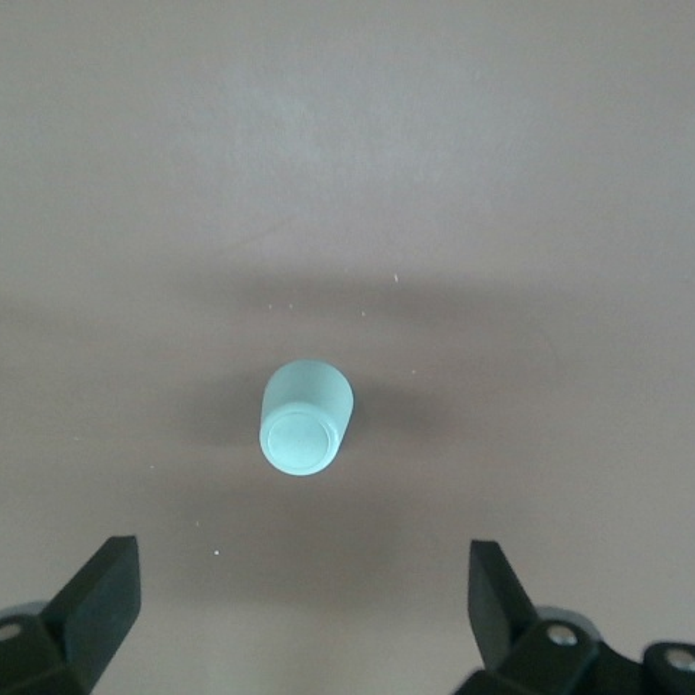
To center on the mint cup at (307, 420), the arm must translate left.
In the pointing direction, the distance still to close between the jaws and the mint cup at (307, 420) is 0.230 metres.
